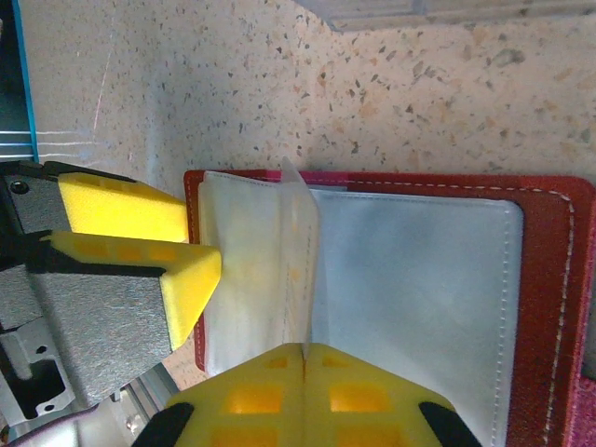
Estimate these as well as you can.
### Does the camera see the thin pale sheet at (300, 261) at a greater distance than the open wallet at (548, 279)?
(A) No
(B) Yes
B

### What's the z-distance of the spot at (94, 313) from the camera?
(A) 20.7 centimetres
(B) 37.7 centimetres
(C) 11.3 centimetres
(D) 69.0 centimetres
C

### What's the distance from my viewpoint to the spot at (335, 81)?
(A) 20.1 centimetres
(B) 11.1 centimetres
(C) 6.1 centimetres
B

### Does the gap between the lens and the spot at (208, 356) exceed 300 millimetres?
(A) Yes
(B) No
B

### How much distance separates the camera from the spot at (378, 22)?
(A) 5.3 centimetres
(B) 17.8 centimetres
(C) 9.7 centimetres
C

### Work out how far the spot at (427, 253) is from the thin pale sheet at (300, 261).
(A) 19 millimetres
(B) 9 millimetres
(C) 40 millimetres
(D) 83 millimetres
C

